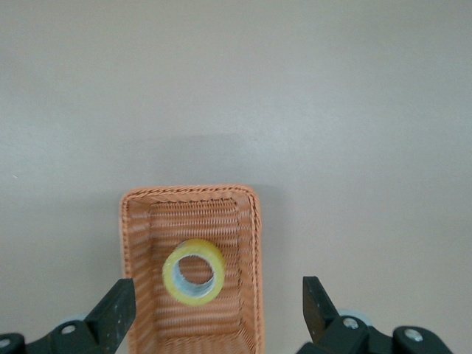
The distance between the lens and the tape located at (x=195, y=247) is 50.9 centimetres.
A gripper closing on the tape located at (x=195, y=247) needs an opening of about 11.5 centimetres.
